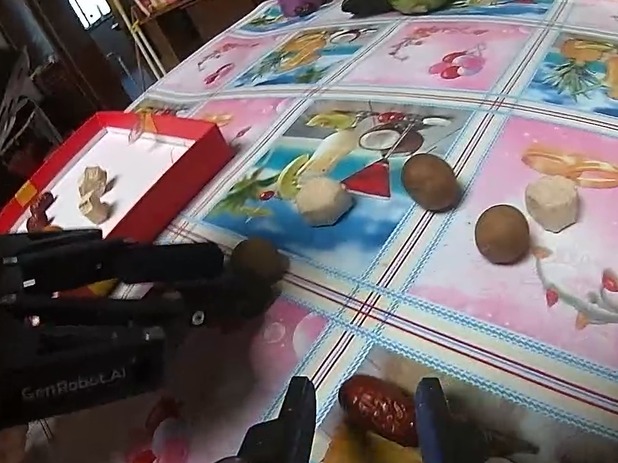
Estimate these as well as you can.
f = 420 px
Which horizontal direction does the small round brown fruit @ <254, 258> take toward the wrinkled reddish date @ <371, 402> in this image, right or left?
Right.
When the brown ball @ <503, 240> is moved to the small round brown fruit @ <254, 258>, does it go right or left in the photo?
Left.
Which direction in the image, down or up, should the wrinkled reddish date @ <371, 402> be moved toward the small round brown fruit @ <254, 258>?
Up.
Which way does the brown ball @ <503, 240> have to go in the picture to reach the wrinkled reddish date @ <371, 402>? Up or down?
Down.
